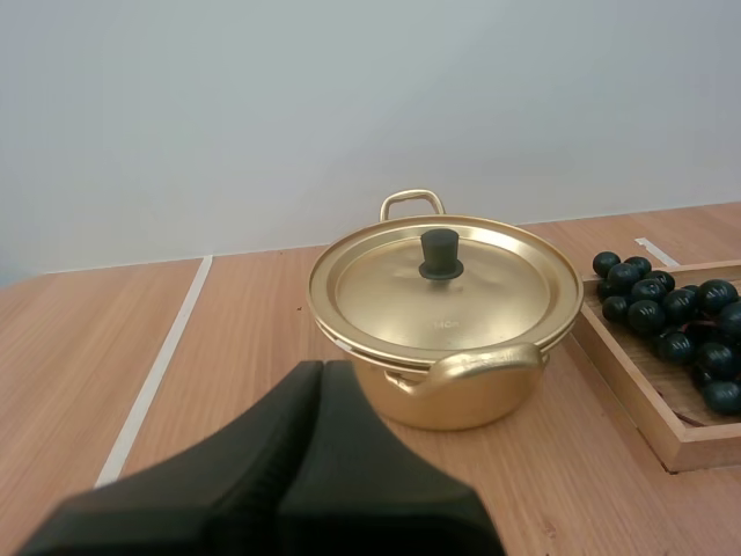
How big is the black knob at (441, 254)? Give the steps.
True size ≈ 3.2 cm
Edge pixels: (441, 228), (441, 280)
Apparent size = 280 - 228 = 52 px
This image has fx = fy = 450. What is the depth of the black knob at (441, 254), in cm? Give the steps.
Depth = focal length * true size / apparent size = 450 * 3.2 / 52 = 27.7 cm
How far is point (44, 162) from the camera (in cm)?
42.9
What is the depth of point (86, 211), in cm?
45.7
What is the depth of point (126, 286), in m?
0.454
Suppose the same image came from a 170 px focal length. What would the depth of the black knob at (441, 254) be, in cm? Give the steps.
Depth = focal length * true size / apparent size = 170 * 3.2 / 52 = 10.5 cm
